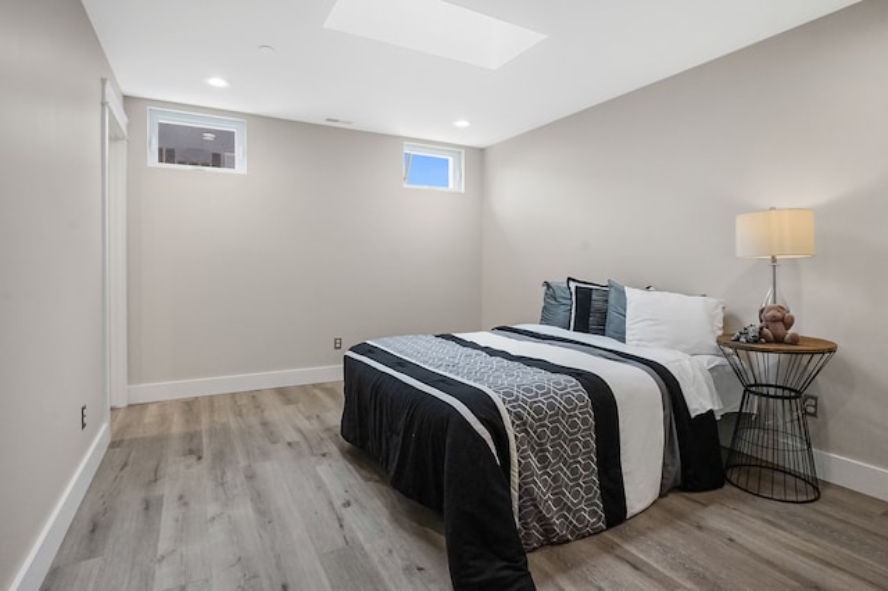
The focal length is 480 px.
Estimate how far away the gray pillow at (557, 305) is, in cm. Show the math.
Endpoints: (558, 281), (554, 326)
Physical span ≈ 36.3 cm
Span in the image = sqrt((558 - 554)^2 + (326 - 281)^2) = 45 px
Distance from the camera = focal length * physical span / span in the image = 480 * 36.3 / 45 = 387.2 cm
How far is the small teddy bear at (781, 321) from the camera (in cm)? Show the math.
Endpoints: (761, 335), (799, 335)
Physical span ≈ 20.1 cm
Span in the image = 799 - 761 = 38 px
Distance from the camera = focal length * physical span / span in the image = 480 * 20.1 / 38 = 253.9 cm
